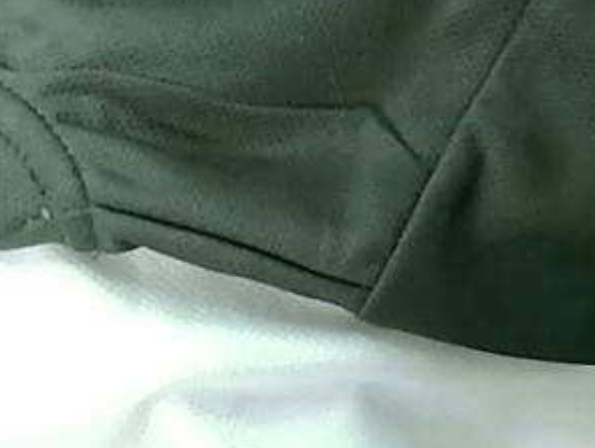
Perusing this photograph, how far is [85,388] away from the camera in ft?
0.52

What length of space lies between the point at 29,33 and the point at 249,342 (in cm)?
7.0

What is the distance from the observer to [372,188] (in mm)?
159

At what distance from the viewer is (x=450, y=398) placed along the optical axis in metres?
0.17

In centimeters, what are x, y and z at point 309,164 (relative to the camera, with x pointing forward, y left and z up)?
(16.3, -0.2, 1.0)

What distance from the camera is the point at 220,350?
15.8 centimetres

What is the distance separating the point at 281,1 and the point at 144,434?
0.263ft

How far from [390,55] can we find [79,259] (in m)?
0.07

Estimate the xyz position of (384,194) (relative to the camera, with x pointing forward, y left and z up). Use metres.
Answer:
(0.158, -0.015, 0.005)

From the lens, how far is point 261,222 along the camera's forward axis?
0.499 ft

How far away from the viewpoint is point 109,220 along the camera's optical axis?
0.498 ft

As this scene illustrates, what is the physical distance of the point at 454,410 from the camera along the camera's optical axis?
171mm

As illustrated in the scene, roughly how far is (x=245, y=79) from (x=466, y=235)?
48mm

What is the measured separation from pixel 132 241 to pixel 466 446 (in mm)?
76

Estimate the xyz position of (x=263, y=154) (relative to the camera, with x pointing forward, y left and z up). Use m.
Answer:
(0.164, 0.006, 0.012)

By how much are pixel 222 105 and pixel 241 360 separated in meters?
0.04

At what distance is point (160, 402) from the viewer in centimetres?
15.6

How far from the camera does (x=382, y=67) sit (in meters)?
0.17
